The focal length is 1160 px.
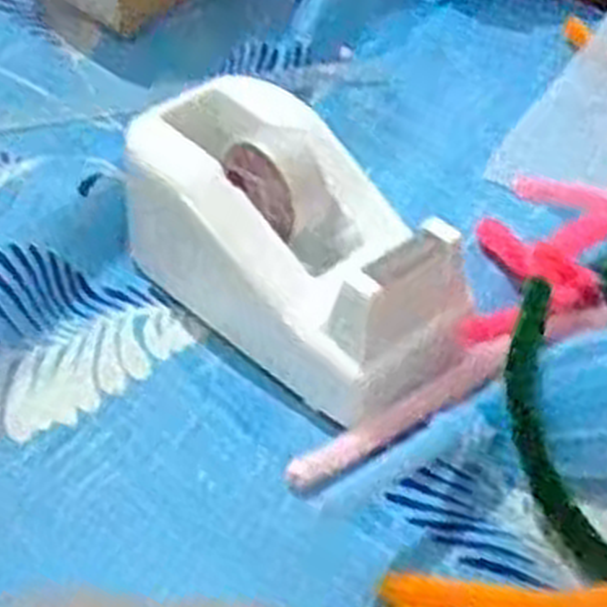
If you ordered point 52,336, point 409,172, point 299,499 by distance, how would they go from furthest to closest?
1. point 409,172
2. point 52,336
3. point 299,499

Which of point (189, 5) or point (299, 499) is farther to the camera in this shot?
point (189, 5)

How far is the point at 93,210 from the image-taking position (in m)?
0.346

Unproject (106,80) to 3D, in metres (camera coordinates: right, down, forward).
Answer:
(-0.069, -0.079, 0.406)

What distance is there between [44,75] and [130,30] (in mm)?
38

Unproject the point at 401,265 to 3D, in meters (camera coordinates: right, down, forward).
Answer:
(0.024, -0.009, 0.288)

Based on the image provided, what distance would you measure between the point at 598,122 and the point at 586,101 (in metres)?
0.012

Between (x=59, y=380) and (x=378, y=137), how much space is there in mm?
143

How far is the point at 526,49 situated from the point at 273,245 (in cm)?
16.7

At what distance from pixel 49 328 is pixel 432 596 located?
12.8 cm

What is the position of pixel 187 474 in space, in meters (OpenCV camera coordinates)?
(-0.029, 0.043, 0.293)

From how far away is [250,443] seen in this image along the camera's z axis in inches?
11.77

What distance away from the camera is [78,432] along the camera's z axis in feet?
0.984

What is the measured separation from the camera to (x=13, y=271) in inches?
12.69

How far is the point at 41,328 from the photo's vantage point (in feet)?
1.043

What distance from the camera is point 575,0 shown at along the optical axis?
1.442ft

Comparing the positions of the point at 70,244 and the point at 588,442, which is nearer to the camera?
the point at 588,442

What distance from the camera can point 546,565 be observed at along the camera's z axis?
278 millimetres

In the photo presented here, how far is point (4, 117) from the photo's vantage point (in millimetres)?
384

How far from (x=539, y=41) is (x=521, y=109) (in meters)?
0.042

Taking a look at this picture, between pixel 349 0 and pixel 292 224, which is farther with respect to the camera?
pixel 349 0

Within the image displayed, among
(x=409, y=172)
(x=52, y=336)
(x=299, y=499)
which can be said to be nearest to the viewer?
(x=299, y=499)

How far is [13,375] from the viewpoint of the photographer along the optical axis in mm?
306
